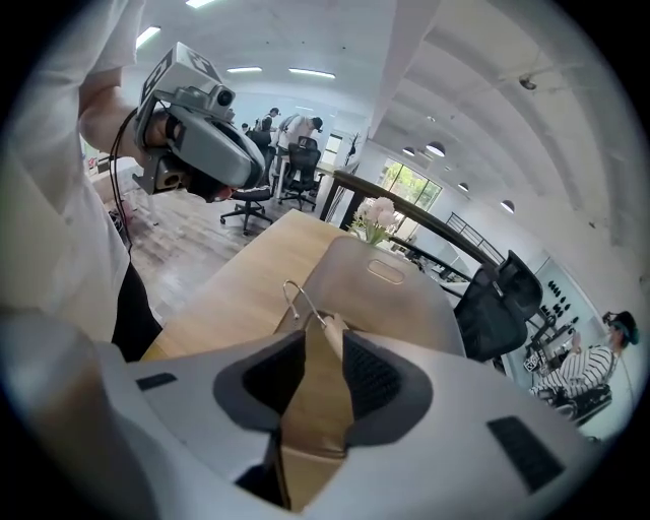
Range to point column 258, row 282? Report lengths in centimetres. Approx. 40.9 cm
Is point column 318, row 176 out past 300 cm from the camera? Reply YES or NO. NO
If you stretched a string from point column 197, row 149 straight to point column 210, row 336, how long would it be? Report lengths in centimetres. Approx. 34.3 cm
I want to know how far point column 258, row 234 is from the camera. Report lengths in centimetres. Approx. 173.9 cm
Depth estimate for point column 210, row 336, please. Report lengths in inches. Approx. 10.3 in
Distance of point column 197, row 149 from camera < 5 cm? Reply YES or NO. NO
